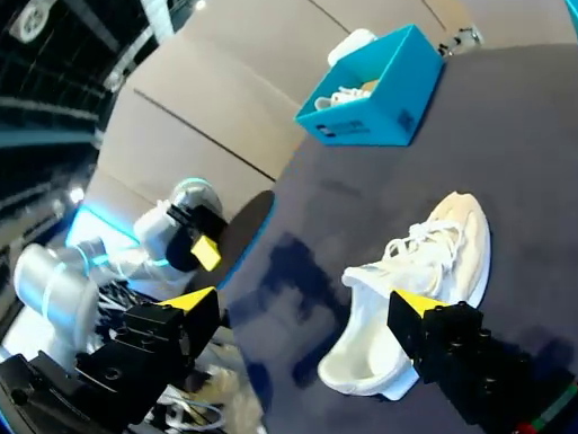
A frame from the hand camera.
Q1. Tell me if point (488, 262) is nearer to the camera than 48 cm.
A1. yes

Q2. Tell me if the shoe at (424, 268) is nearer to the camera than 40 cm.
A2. yes

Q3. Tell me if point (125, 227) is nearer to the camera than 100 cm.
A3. no

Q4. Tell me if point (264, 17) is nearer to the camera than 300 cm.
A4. yes

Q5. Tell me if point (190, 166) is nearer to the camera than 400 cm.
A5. yes

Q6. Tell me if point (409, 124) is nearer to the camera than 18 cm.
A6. no

